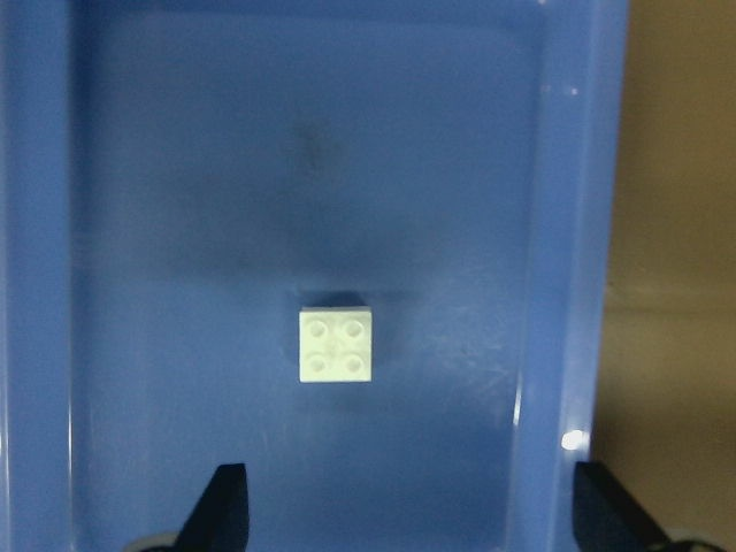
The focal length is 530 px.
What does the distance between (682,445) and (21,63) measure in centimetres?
35.9

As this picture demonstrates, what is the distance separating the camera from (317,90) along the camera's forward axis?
251 millimetres

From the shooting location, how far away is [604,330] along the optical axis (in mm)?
268

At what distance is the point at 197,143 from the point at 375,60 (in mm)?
93

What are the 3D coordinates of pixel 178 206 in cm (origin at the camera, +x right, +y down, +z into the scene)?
(-9.2, -3.3, 25.3)

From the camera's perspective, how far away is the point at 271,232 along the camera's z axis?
256 mm

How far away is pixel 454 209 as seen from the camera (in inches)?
10.19

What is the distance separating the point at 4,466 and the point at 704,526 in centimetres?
34.3

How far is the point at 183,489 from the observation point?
264 millimetres

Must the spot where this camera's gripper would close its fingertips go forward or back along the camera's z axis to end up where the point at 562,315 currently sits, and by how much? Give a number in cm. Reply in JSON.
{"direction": "forward", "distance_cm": 7.8}

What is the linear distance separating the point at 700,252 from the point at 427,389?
154 mm

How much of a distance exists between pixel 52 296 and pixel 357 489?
17.2 centimetres

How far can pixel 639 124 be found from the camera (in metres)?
0.260

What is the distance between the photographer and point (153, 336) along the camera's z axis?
10.13 inches

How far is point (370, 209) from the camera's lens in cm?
25.7

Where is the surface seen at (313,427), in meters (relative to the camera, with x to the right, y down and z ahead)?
(-0.030, 0.076, 0.265)

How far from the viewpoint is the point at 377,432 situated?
267 mm

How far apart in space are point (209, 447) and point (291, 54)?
194 mm

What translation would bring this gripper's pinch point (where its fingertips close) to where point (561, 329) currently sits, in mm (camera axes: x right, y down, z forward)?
(73, -34, 79)

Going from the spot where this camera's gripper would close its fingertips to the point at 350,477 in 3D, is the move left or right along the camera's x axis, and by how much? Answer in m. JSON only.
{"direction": "left", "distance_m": 0.023}

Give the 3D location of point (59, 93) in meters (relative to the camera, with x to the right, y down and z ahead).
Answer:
(-0.142, -0.082, 0.239)

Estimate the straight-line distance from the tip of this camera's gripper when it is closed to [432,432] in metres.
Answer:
0.111
